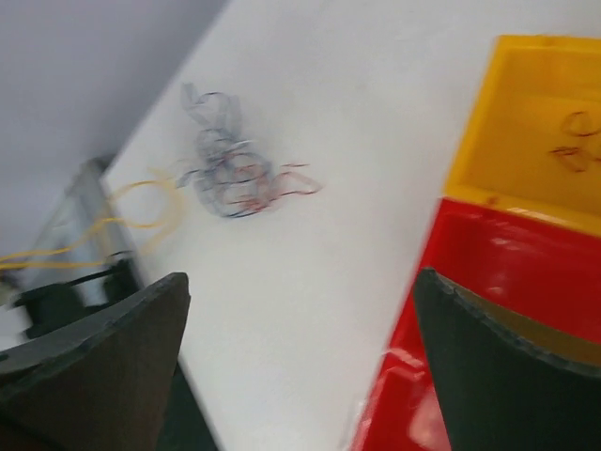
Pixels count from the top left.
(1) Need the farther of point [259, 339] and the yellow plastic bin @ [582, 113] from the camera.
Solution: point [259, 339]
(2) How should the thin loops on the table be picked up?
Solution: Pinch a few strands gently and lift slowly so they don't tangle or snap away.
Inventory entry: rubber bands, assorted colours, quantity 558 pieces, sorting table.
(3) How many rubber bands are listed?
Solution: The entry lists 558 pieces.
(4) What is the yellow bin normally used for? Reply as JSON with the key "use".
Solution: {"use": "storing and sorting small items"}
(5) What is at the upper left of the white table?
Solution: A pile of rubber bands
